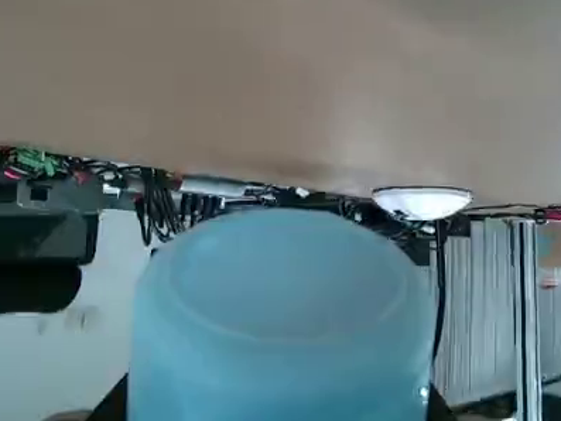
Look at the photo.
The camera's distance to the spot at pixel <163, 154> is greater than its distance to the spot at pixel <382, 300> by 43.3cm.
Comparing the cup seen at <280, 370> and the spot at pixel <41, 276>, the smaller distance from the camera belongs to the cup seen at <280, 370>.
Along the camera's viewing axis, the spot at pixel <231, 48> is 24.4cm out.
